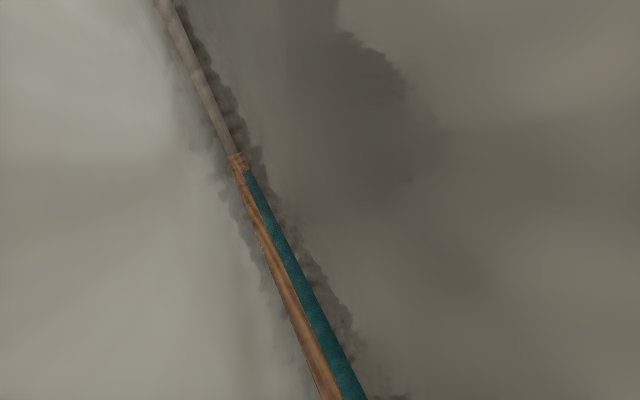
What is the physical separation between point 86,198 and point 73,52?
0.099 metres

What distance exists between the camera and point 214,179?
1.810 ft

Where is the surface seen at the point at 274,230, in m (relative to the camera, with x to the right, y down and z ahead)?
(-0.183, 0.123, 1.171)

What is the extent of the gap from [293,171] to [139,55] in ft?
0.772

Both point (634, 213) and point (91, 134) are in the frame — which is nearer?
point (634, 213)

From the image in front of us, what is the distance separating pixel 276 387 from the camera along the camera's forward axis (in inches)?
10.51

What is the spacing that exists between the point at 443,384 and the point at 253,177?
4.636ft

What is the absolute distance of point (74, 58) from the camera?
14.6 cm

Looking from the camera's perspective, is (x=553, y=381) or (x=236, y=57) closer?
(x=553, y=381)

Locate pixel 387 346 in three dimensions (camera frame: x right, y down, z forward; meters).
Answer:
(0.055, 0.120, 0.238)

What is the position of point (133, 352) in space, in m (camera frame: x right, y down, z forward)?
(-0.057, 0.046, 0.088)

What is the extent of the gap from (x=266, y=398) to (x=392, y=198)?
19.2cm

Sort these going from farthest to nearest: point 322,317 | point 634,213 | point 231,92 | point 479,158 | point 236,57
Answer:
point 322,317
point 231,92
point 236,57
point 479,158
point 634,213

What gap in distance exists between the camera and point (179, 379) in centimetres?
10.8

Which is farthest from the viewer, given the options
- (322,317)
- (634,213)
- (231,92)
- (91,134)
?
(322,317)

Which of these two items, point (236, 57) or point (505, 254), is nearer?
point (505, 254)

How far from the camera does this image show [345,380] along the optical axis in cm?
72.6

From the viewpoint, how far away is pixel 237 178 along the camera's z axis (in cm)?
153.0

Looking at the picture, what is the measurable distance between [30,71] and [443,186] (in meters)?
0.143

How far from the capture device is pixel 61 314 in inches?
2.71

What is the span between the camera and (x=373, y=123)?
10.3cm

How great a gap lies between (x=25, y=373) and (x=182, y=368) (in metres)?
0.067

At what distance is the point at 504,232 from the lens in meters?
0.067
